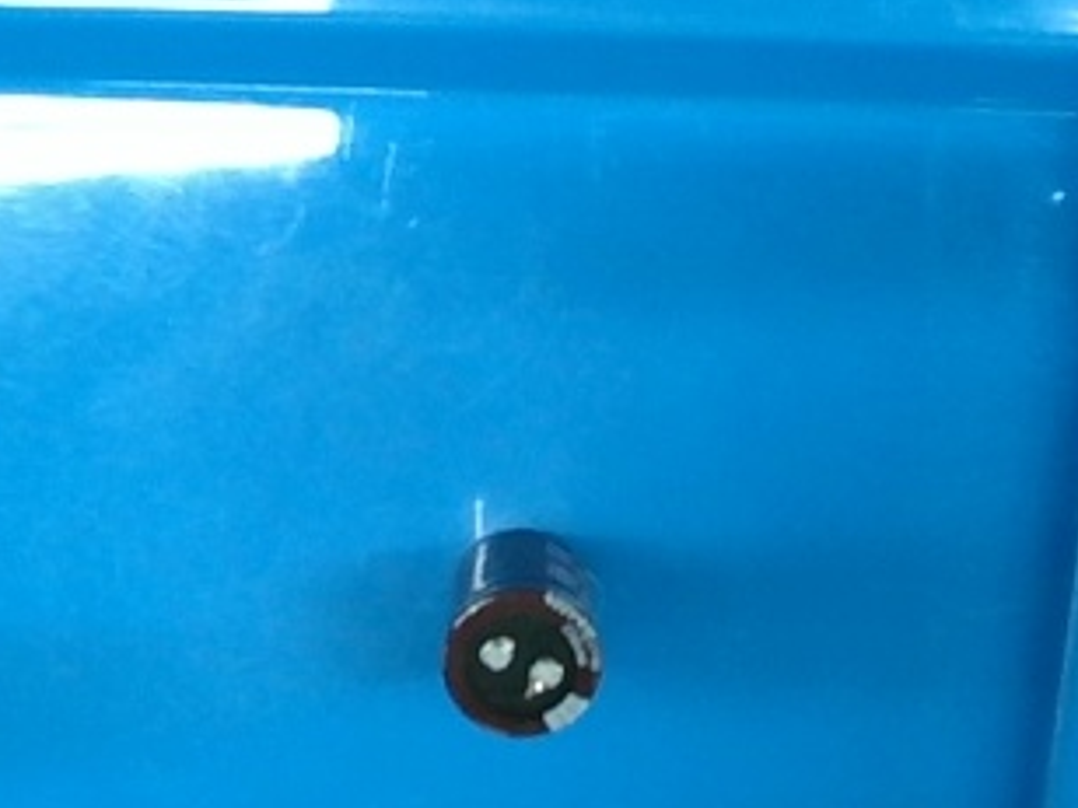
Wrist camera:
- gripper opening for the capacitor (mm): 28
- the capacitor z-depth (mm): 259
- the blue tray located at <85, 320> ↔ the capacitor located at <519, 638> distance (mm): 117
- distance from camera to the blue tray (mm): 289
